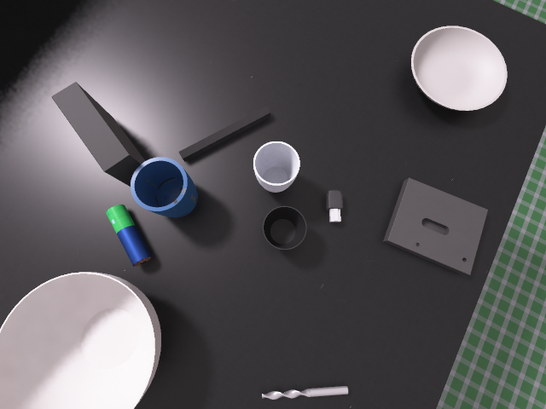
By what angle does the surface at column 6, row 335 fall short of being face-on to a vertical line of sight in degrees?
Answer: 87
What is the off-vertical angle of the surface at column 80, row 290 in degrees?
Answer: 40
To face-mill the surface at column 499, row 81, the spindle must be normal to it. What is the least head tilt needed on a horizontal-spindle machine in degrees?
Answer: 35
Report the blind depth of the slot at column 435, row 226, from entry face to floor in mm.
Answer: 9
